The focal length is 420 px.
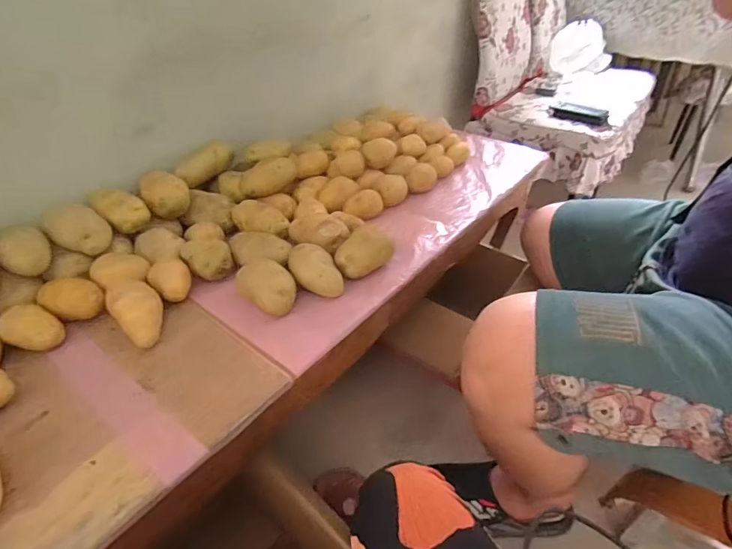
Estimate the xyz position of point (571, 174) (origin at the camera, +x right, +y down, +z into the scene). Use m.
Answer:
(0.620, -0.303, 1.270)

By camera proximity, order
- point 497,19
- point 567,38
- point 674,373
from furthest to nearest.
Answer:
1. point 567,38
2. point 497,19
3. point 674,373

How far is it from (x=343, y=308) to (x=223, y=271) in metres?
0.189

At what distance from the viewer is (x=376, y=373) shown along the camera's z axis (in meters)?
1.005

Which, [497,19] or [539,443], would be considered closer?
[539,443]

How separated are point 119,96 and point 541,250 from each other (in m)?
0.885

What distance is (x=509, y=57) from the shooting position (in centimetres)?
137.2

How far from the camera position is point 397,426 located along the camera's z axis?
0.980 m

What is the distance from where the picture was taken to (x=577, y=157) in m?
1.237

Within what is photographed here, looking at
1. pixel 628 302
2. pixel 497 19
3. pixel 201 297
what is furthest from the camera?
pixel 497 19

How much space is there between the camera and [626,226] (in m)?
0.767

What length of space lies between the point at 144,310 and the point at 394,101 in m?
0.885

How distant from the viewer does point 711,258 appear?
52.5 centimetres

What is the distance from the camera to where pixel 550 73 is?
5.248 feet

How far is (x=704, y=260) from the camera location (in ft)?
1.760

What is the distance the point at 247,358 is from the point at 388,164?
1.663 ft

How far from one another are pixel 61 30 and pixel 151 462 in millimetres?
705

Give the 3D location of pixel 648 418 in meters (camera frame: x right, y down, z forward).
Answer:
(0.305, 0.155, 0.454)

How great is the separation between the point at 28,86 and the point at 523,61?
140.6 centimetres

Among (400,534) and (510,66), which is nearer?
(400,534)

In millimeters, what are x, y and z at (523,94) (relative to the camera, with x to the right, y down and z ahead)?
(549, -630, 1468)

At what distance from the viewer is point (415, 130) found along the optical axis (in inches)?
36.53

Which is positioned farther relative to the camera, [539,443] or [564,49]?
[564,49]
